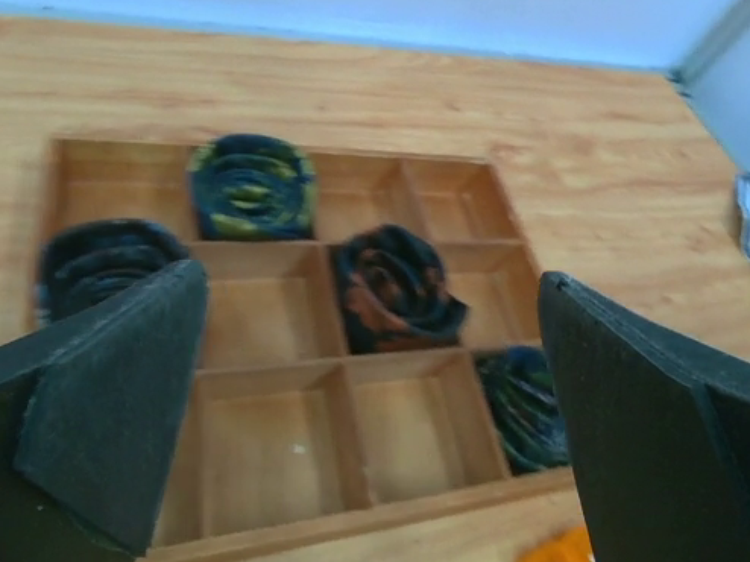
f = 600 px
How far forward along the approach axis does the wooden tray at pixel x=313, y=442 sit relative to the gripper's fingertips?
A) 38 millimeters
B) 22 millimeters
A
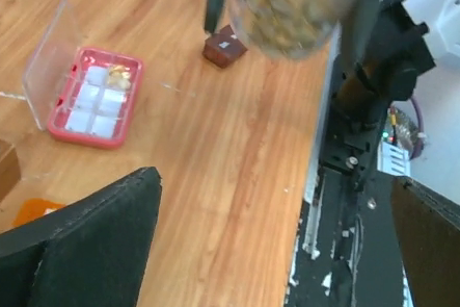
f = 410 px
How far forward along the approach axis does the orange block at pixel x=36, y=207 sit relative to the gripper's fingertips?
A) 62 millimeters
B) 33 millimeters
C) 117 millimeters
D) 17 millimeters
A
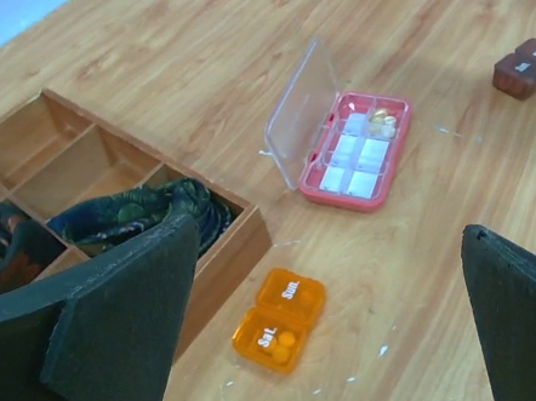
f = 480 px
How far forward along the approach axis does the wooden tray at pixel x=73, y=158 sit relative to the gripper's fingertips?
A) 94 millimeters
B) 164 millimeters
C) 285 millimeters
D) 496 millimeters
B
